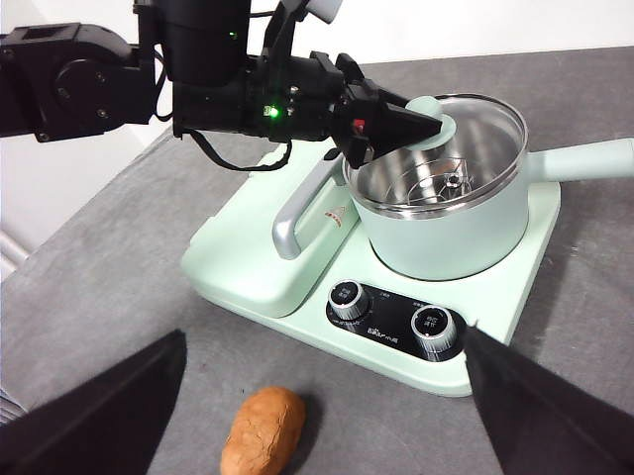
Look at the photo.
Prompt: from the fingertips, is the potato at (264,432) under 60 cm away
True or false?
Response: True.

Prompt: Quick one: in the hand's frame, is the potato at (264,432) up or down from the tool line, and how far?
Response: 21.9 cm down.

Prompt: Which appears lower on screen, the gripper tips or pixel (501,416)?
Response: Pixel (501,416).

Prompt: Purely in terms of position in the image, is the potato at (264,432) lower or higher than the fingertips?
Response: Lower.

